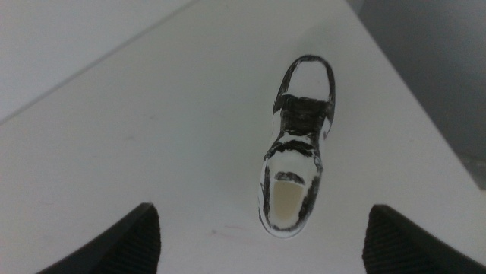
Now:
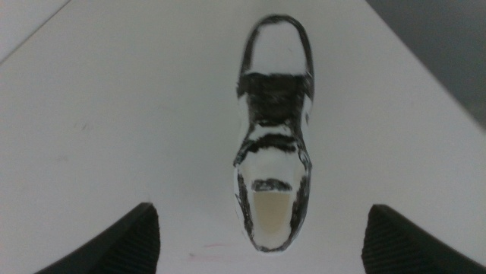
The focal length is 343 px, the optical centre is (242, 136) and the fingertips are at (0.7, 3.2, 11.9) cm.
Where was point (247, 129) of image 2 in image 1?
[278, 135]
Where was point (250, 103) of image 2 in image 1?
[283, 116]
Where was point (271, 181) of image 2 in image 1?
[290, 174]
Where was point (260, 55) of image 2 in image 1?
[295, 82]
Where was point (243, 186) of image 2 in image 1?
[268, 176]
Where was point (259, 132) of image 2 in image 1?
[287, 137]
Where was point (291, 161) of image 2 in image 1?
[307, 162]
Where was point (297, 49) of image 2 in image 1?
[324, 82]
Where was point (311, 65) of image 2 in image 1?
[333, 95]
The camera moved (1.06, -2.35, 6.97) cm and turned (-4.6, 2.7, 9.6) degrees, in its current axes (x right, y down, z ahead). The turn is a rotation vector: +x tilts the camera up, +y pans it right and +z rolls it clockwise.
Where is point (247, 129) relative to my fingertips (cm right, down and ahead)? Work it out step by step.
Same point in image 1: (278, 135)
Lens distortion: small
Without the rotation = (278, 135) rotated by (4.6, -2.7, -9.6) degrees = (259, 103)
Parallax in y = 103 - 129 = -26 px
Pixels from centre = 103 - 136 = -33 px
Depth = (focal length × move down - pixels from centre × move ahead) / parallax = (343 × (-2.35) - (-33) × 6.97) / (-26) = (-806.05 - (-230.01)) / (-26) = -576.04 / (-26) = 22.2 cm
Right of the camera = (x - centre x) × depth / focal length = (247 - 242) × 22.2 / 343 = 0.3 cm
Down from the camera = (y - centre y) × depth / focal length = (129 - 136) × 22.2 / 343 = -0.5 cm
From the fingertips = (right, down, depth) - fingertips = (0.3, -0.5, 22.2) - (0.7, 3.2, 11.9) = (-0.4, -3.7, 10.3) cm
Between the fingers? no
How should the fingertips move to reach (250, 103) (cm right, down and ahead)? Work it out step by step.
Same point in image 1: (283, 116)
Lens distortion: small
Without the rotation = (283, 116) rotated by (4.6, -2.7, -9.6) degrees = (261, 83)
Parallax in y = 83 - 103 = -20 px
Pixels from centre = 83 - 136 = -53 px
Depth = (focal length × move down - pixels from centre × move ahead) / parallax = (343 × (-2.35) - (-53) × 6.97) / (-20) = (-806.05 - (-369.41)) / (-20) = -436.64 / (-20) = 21.8 cm
Right of the camera = (x - centre x) × depth / focal length = (250 - 242) × 21.8 / 343 = 0.5 cm
Down from the camera = (y - centre y) × depth / focal length = (103 - 136) × 21.8 / 343 = -2.1 cm
From the fingertips = (right, down, depth) - fingertips = (0.5, -2.1, 21.8) - (0.7, 3.2, 11.9) = (-0.2, -5.3, 9.9) cm
Between the fingers? no
